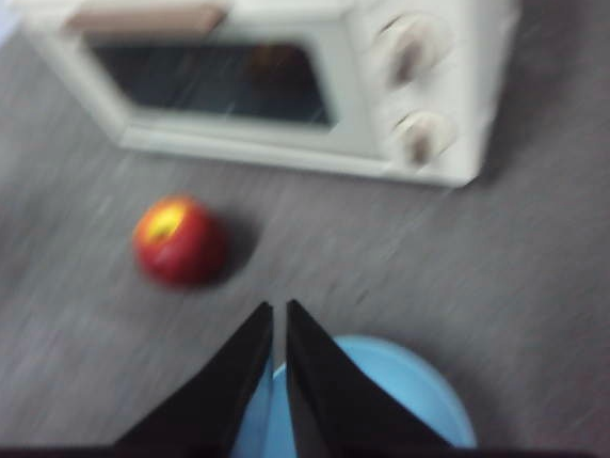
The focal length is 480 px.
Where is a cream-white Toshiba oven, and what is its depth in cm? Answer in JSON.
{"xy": [269, 62], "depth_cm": 34.6}
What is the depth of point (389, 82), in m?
0.309
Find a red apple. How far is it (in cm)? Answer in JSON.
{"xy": [177, 240], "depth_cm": 36.3}
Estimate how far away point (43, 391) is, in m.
0.387
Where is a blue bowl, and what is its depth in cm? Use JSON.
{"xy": [413, 383], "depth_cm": 27.5}
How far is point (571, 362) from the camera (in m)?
0.293
